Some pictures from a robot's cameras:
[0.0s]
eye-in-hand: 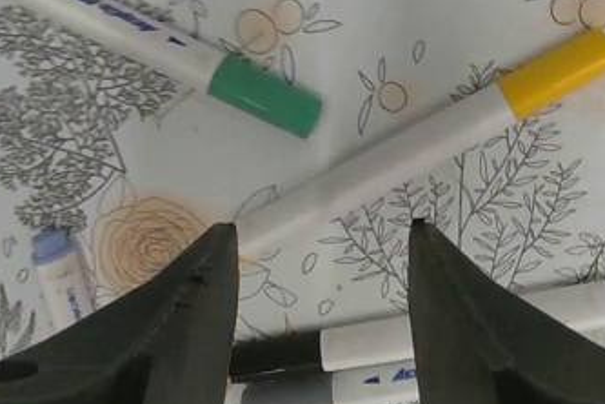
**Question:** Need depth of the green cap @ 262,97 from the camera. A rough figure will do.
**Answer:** 20 cm.

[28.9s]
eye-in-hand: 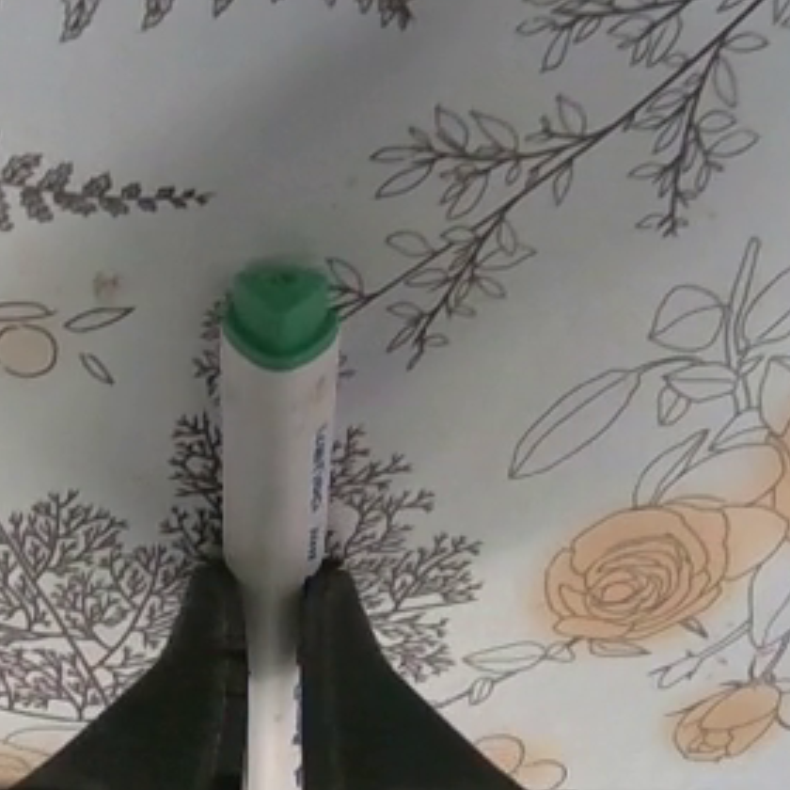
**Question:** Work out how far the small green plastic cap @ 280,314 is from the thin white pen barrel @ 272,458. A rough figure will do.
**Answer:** 2 cm.

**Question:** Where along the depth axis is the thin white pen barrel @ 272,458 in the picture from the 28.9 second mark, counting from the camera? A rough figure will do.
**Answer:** 13 cm.

